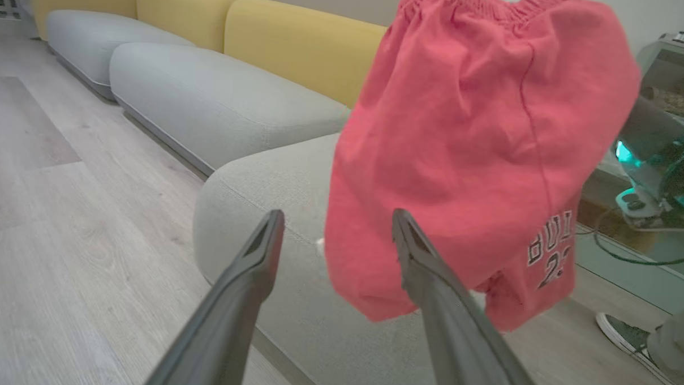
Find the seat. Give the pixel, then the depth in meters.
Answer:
[279, 182], 0.519 meters

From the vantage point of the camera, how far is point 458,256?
4.98 inches

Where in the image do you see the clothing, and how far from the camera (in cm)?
(482, 131), 12.2 cm

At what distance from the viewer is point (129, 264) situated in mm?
690

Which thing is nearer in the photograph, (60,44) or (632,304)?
(632,304)

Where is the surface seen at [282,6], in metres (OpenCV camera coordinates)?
(-0.316, -0.986, 1.415)

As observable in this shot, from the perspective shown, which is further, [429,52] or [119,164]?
[119,164]

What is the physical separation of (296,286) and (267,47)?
1.423 m

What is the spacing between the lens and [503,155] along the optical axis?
12.2cm

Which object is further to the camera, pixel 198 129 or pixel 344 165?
pixel 198 129

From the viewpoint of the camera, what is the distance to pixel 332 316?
40.3 cm

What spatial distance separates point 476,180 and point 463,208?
0.55 inches

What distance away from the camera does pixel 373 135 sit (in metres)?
0.139

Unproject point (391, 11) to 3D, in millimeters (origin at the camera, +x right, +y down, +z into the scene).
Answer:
(237, -878, 1292)

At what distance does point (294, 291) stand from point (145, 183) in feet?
2.756

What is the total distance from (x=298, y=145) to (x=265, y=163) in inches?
5.25

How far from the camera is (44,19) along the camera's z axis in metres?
1.817

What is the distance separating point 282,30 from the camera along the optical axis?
1371 millimetres

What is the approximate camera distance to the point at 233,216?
0.487 metres
